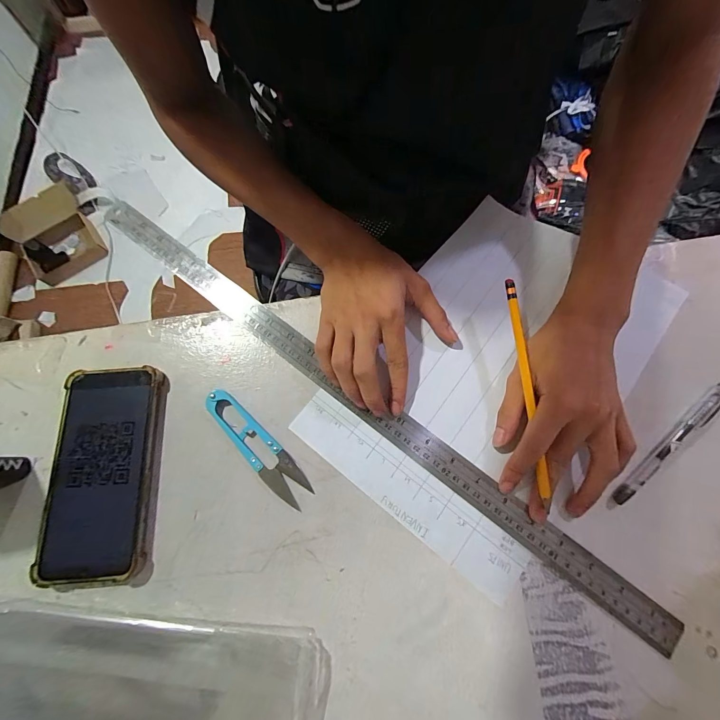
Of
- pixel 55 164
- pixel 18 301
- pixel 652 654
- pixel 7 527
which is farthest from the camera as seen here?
pixel 55 164

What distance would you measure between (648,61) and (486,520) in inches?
14.71

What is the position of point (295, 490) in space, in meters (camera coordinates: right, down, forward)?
(-0.054, 0.109, 0.272)

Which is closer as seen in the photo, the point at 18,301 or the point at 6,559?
the point at 6,559

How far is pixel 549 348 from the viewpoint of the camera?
0.265 m

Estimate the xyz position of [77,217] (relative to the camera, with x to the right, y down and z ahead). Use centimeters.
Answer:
(-118.0, -59.6, 136.8)

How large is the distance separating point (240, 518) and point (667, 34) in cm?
48.3

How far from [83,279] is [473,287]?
1550 millimetres

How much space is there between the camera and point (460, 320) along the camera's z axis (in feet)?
1.014

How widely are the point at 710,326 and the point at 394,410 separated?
305 millimetres

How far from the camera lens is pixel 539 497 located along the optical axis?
0.256 metres

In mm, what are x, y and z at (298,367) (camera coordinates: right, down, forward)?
(-56, 7, 298)

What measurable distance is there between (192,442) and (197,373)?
61mm

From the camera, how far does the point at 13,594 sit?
9.95 inches

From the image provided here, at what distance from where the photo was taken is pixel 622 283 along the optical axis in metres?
0.265

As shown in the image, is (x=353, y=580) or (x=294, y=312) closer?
(x=353, y=580)

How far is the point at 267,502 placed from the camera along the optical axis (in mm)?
270

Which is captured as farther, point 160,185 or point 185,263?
point 160,185

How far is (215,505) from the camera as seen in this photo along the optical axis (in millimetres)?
270

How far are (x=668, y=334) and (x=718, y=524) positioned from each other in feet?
0.517

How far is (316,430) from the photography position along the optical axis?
28.4 centimetres

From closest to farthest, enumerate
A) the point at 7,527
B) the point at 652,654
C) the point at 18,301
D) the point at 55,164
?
the point at 652,654, the point at 7,527, the point at 18,301, the point at 55,164

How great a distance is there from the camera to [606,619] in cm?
24.3
